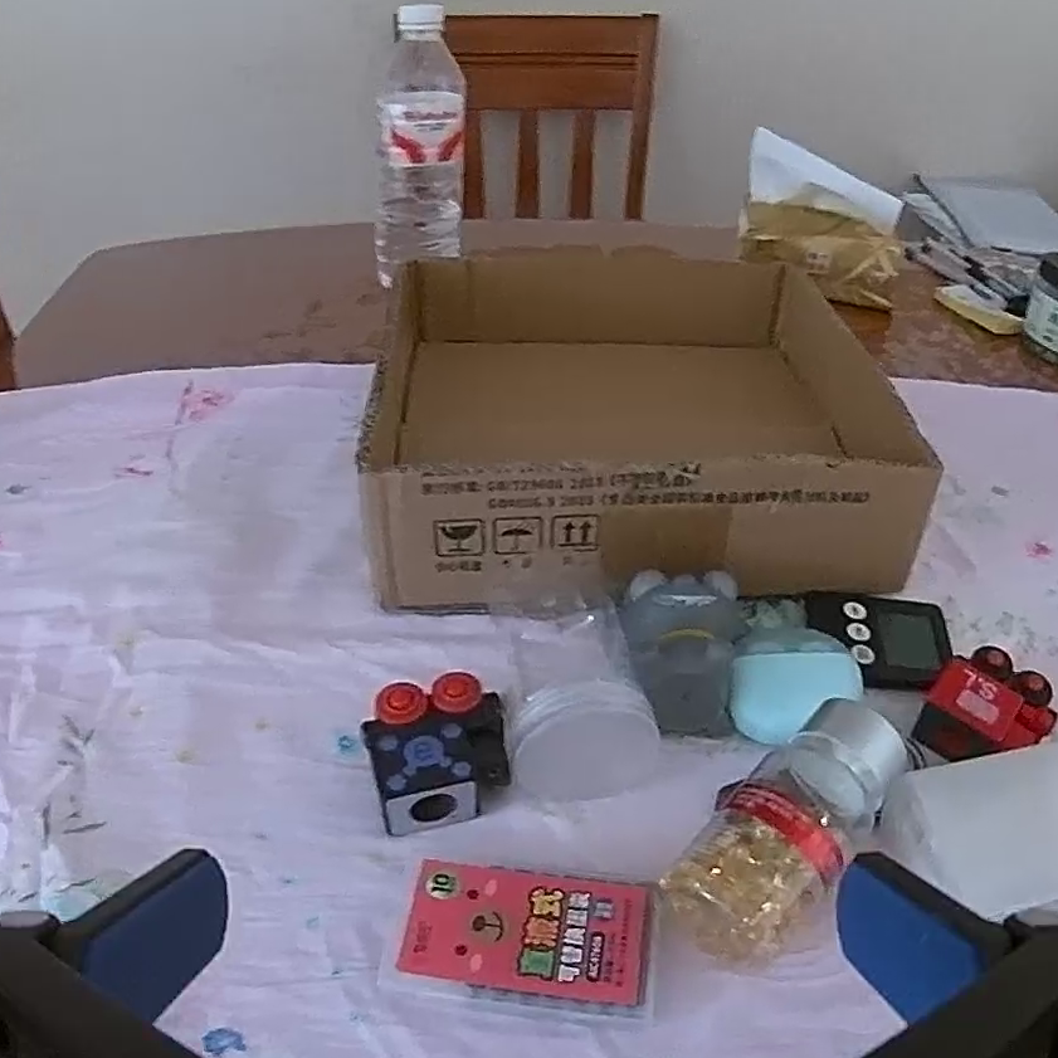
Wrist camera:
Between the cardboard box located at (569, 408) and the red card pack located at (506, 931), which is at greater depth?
The cardboard box.

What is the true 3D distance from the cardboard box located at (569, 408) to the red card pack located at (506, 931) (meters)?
0.320 m.

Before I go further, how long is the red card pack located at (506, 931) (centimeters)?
7.9 cm.

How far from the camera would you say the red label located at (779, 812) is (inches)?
11.1 in.

